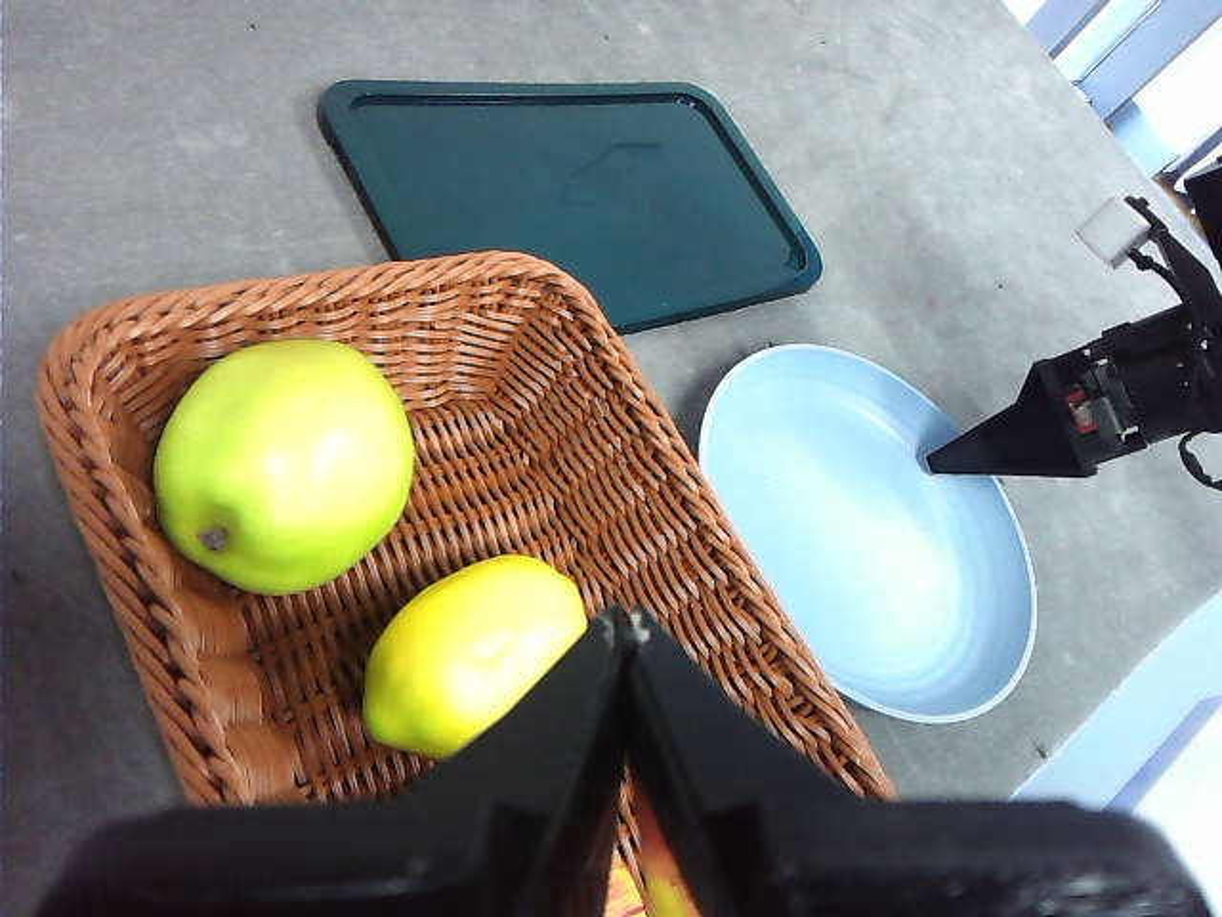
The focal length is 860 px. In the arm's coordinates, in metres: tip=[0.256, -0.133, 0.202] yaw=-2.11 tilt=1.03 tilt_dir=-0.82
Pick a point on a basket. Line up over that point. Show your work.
Basket: pixel (631, 497)
Where the gripper would land: (379, 864)
Error right in the picture ≈ 0.070 m
Error up in the picture ≈ 0.130 m
Picture right, in the arm's axes = (cos(yaw), sin(yaw)) = (cos(-2.11), sin(-2.11)) = (-0.513, -0.858)
Picture up, in the arm's axes = (-sin(yaw), cos(yaw)) = (0.858, -0.513)
Move = error right × picture right + error up × picture up = 0.070 × (-0.513, -0.858) + 0.130 × (0.858, -0.513) = (0.076, -0.127) m
New position = tip + move = (0.256, -0.133) + (0.076, -0.127) = (0.332, -0.260) m
Distance to move = √(0.076² + (-0.127)²) = 0.148 m
Lined up before the move (within 0.02 m)? 0.148 ≥ 0.02, so no
